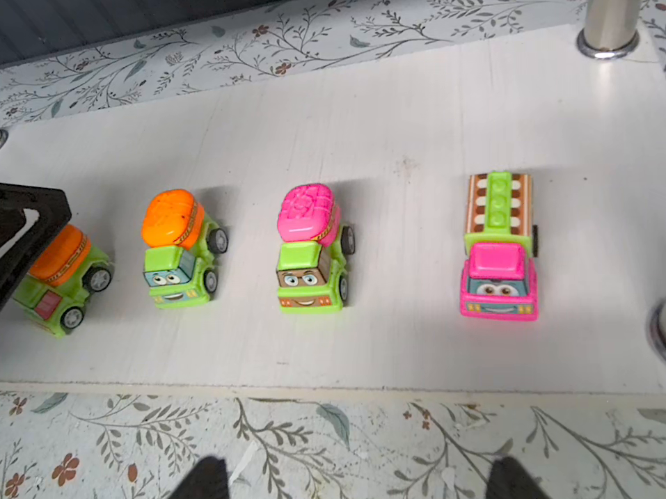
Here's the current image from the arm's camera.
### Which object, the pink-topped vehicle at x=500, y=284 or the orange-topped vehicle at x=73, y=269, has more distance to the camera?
The orange-topped vehicle is further.

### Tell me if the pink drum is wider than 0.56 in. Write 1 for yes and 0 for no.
1

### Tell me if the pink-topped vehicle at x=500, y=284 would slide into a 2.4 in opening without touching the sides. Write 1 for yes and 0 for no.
1

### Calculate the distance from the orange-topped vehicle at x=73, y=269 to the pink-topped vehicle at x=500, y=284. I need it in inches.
Somewhere around 8.4 in.

